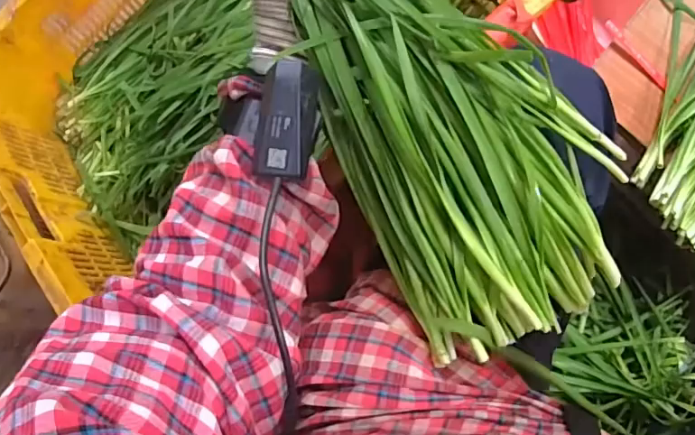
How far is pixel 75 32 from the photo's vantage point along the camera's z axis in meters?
0.704

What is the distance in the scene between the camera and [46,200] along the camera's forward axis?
24.77 inches

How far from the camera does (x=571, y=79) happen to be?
0.387 metres

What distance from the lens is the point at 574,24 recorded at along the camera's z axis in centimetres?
79.5

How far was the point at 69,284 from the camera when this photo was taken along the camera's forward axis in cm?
54.4

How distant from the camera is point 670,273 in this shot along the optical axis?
24.82 inches

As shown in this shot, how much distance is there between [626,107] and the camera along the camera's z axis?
525mm

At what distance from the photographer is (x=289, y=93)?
1.056 feet

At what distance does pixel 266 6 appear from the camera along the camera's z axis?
14.33 inches
